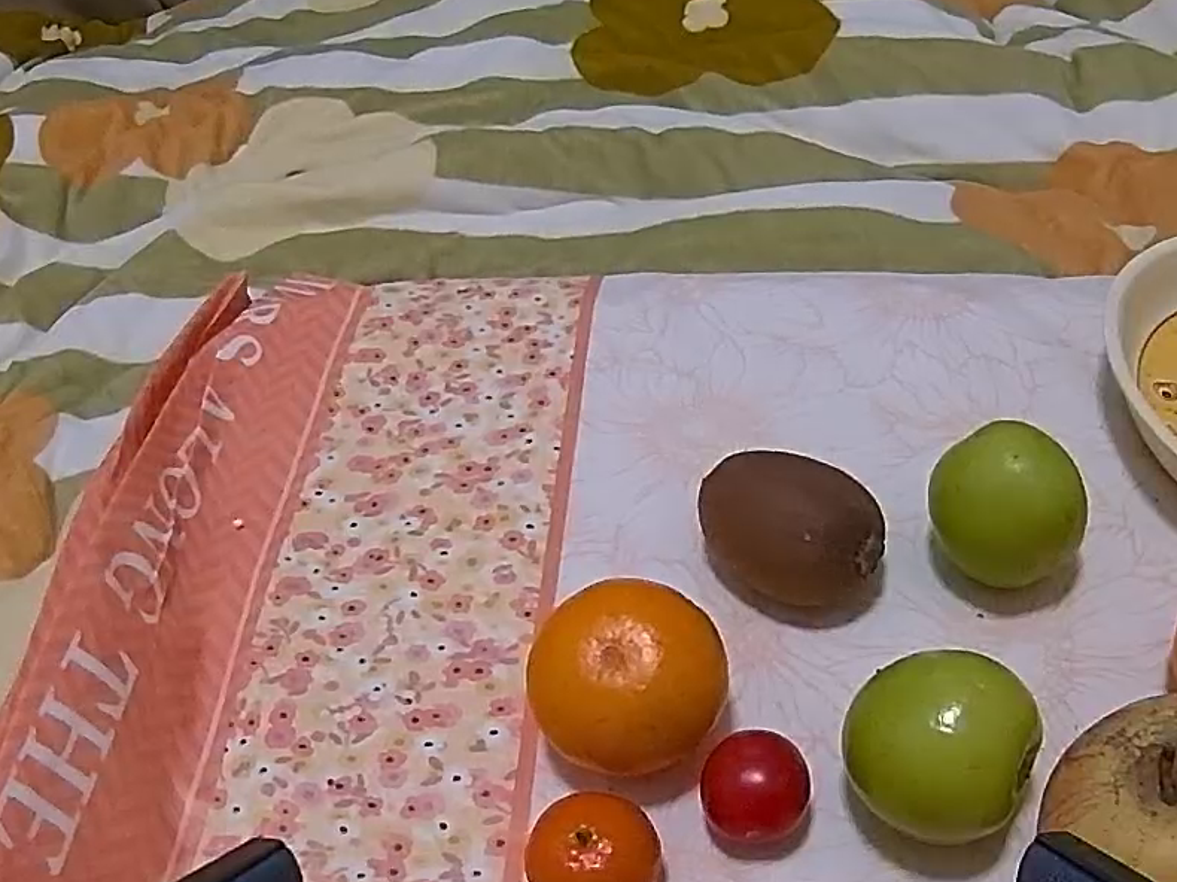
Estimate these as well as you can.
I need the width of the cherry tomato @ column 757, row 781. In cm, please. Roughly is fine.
Close to 3 cm.
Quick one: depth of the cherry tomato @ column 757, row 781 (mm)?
The depth is 303 mm.
